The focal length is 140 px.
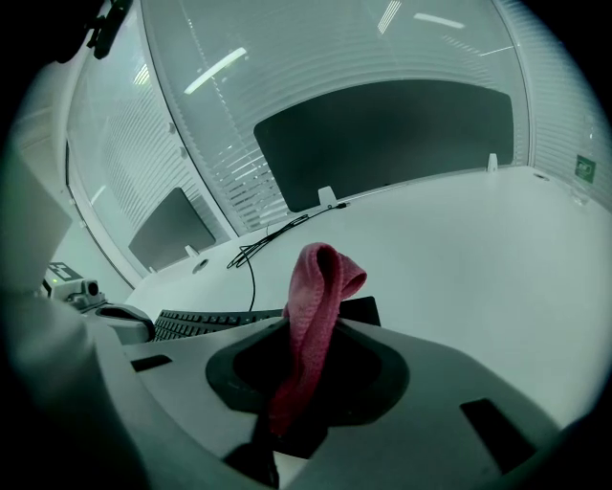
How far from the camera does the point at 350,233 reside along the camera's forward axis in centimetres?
24.4

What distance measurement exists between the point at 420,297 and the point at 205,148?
576 millimetres

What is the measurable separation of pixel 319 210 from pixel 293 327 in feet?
1.068

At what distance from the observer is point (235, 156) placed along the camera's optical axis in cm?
34.0

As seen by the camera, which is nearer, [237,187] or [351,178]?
[351,178]

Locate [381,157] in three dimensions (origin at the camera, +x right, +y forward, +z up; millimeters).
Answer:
(166, 283, 205)

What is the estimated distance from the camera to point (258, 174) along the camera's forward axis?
1.198 feet

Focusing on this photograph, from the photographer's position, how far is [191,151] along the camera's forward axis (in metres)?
0.319

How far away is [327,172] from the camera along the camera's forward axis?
12.44 inches

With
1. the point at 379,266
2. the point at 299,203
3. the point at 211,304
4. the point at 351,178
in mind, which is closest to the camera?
the point at 379,266

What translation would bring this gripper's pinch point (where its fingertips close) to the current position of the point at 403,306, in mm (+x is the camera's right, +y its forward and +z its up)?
(95, 9, -4)

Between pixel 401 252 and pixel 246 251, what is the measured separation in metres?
0.328

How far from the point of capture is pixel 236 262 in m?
0.318

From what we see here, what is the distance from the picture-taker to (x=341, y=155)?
0.290m

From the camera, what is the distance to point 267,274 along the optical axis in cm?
24.2

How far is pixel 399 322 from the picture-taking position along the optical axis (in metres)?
0.107

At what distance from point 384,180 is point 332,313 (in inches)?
13.81

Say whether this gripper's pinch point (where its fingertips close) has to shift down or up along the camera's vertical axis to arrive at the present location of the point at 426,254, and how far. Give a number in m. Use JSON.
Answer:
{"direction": "up", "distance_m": 0.043}

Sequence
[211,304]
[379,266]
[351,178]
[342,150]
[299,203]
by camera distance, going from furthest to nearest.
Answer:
[299,203] → [351,178] → [342,150] → [211,304] → [379,266]

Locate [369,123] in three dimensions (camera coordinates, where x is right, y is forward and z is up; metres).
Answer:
(0.130, 0.242, 0.263)

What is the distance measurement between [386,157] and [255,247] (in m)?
0.377

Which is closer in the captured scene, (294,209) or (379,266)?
(379,266)

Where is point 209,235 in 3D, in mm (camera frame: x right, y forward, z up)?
(-355, 455, 37)

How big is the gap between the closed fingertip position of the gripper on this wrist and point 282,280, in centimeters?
11.2

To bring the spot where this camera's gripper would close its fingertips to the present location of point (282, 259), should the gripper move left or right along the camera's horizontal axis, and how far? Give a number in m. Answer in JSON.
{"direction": "left", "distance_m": 0.042}

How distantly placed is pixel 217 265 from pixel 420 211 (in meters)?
0.488
